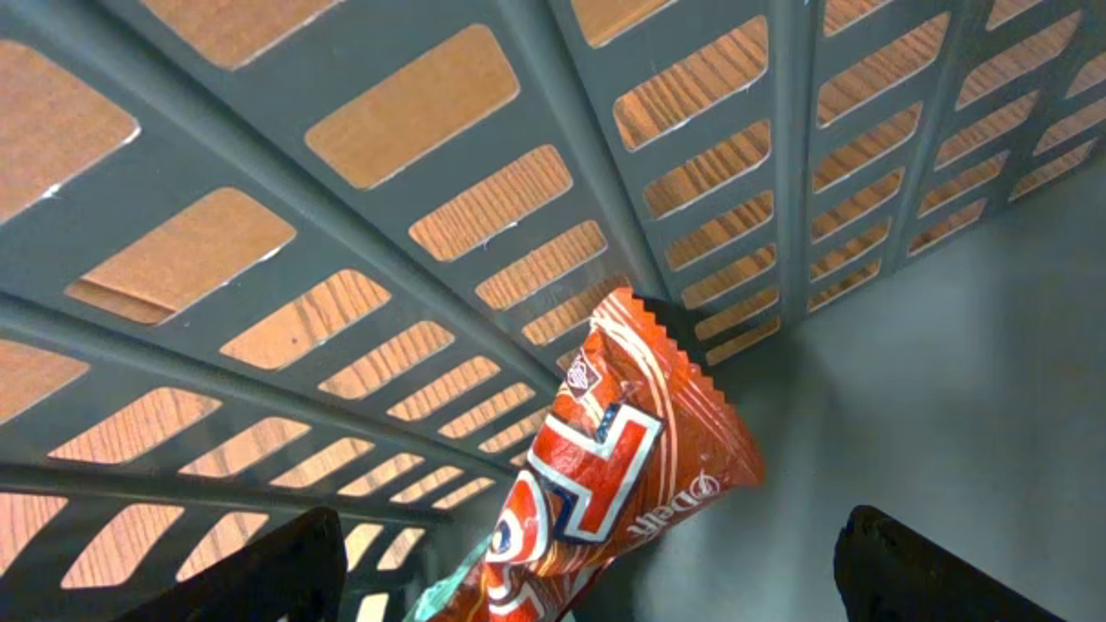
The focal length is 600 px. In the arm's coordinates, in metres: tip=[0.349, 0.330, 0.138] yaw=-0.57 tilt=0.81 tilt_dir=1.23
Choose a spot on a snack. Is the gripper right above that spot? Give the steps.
Snack: pixel (643, 449)
Spot straight below the gripper: (626, 537)
Error right in the image: about 0.005 m
Error up in the image: about 0.018 m
Image right, in the arm's axes = (cos(yaw), sin(yaw)) = (cos(-0.57), sin(-0.57)) = (0.842, -0.540)
Image up, in the arm's axes = (-sin(yaw), cos(yaw)) = (0.540, 0.842)
Move = error right * image right + error up * image up = 0.005 * (0.842, -0.540) + 0.018 * (0.540, 0.842) = (0.014, 0.012) m
Target = tip + move = (0.349, 0.330) + (0.014, 0.012) = (0.363, 0.342) m
Length of the move = sqrt(0.014^2 + 0.012^2) = 0.018 m
Lined up (within 0.02 m)? 0.018 < 0.02, so yes
